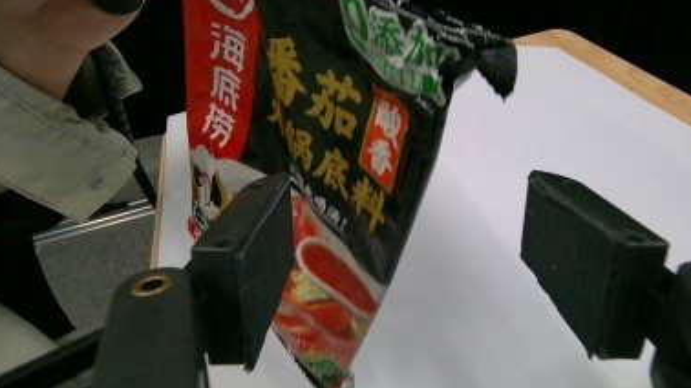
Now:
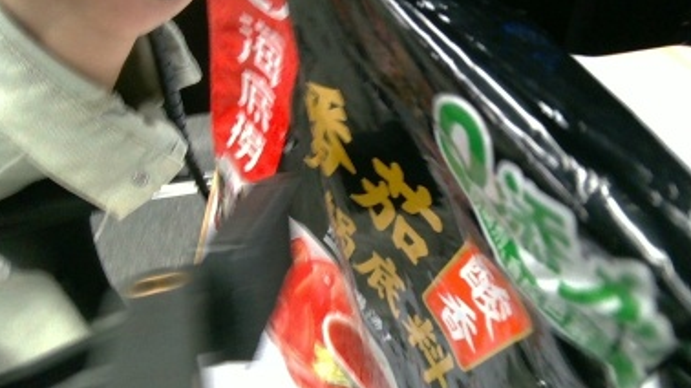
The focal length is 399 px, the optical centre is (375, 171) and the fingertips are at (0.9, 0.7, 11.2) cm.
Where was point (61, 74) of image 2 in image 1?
[20, 86]
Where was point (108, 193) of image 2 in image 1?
[67, 198]
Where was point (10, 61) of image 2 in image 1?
out of view
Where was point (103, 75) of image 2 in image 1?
[55, 88]
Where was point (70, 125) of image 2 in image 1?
[29, 135]
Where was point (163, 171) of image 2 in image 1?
[118, 173]
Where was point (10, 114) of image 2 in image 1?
out of view
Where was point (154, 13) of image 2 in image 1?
[107, 29]
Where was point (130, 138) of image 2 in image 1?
[86, 143]
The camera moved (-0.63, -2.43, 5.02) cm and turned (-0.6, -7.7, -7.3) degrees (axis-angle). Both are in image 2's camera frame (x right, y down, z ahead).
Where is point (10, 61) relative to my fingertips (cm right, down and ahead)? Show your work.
Same point in image 1: out of view, so can't triangulate
Depth by eye ~ 21.7 cm
Right of the camera ~ -20.1 cm
Down from the camera ~ -6.1 cm
Offset = (right, down, depth) - fingertips = (-20.1, -6.1, 21.7) - (0.9, 0.7, 11.2) = (-21.0, -6.8, 10.5) cm
Would closing now pinch that exact spot? no
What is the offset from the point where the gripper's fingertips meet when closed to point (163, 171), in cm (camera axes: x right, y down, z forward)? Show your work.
Same point in image 1: (118, 173)
Lens distortion: small
With the camera's turn undone = (118, 173) rotated by (0.6, 7.7, 7.3) degrees = (190, 142)
Parallax in y = 142 - 171 = -29 px
Pixels from centre = 142 - 171 = -29 px
Depth = (focal length * move down - pixels from centre * move ahead) / parallax = (399 * (-2.43) - (-29) * 5.02) / (-29) = (-969.57 - (-145.58)) / (-29) = -823.99 / (-29) = 28.4 cm
Right of the camera = (x - centre x) * depth / focal length = (163 - 375) * 28.4 / 399 = -15.1 cm
Down from the camera = (y - centre y) * depth / focal length = (171 - 171) * 28.4 / 399 = 0.0 cm
Offset = (right, down, depth) - fingertips = (-15.1, 0.0, 28.4) - (0.9, 0.7, 11.2) = (-16.0, -0.7, 17.2) cm
Would closing now pinch that exact spot? no
